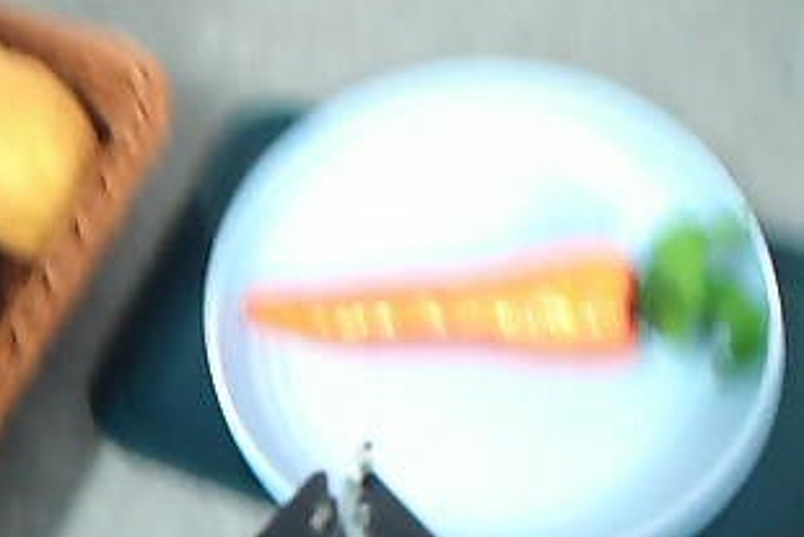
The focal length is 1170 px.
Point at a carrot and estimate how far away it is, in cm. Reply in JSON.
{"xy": [566, 304], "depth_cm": 38.9}
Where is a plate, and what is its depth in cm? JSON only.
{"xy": [561, 473], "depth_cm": 39.3}
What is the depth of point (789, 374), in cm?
40.8
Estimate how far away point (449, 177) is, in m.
0.45
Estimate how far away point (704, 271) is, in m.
0.38
